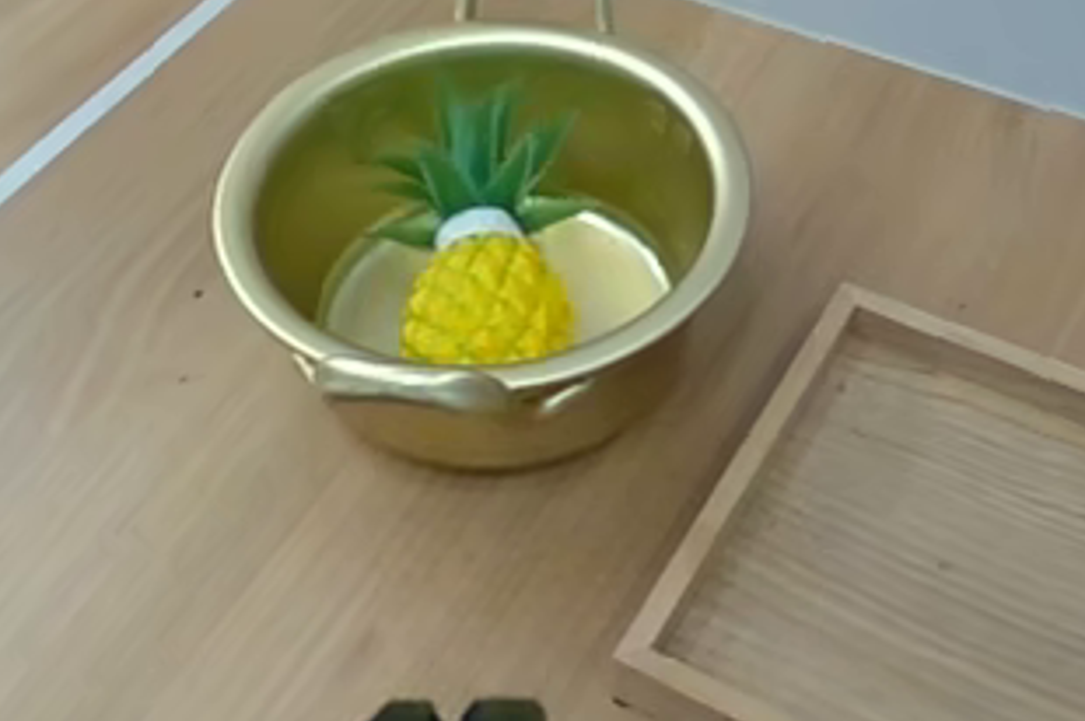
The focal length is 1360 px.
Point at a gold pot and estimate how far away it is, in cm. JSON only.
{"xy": [652, 152], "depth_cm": 46.8}
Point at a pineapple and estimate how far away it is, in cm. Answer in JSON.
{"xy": [488, 306], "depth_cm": 41.0}
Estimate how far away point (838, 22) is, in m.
0.569
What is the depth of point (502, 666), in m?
0.398
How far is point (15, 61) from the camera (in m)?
0.580
